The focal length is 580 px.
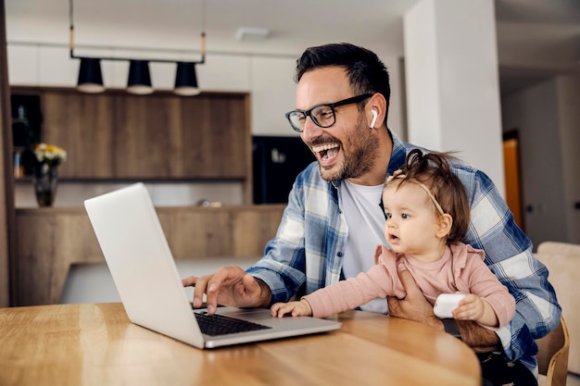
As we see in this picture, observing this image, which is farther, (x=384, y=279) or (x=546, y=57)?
(x=546, y=57)

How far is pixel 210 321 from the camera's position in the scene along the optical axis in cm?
107

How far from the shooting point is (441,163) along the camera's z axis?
1.28 metres

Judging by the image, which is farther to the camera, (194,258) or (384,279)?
(194,258)

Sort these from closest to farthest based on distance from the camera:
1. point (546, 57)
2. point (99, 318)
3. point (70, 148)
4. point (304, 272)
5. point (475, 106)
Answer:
point (99, 318), point (304, 272), point (475, 106), point (70, 148), point (546, 57)

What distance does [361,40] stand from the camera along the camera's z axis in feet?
18.4

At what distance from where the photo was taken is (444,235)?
1.22 metres

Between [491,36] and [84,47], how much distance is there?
12.1ft

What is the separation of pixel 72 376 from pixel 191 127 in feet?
17.1

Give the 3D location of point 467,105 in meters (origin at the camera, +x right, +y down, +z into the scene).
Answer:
(1.39, -0.68, 4.56)

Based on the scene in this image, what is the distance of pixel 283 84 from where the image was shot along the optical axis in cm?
609

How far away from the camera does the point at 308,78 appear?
1.54 metres

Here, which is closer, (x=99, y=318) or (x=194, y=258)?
(x=99, y=318)

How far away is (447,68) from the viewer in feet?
14.9

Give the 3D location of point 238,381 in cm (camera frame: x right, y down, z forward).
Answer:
(-6, 22, 69)

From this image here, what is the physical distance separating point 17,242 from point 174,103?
8.87 ft

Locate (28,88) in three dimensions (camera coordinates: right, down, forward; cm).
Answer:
(-245, -98, 545)

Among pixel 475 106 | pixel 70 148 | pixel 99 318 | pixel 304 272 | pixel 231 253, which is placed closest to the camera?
pixel 99 318

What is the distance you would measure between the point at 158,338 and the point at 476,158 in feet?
13.0

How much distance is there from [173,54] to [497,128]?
3.19 m

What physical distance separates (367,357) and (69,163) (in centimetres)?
523

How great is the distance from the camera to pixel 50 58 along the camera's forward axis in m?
5.45

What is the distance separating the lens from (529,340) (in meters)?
1.17
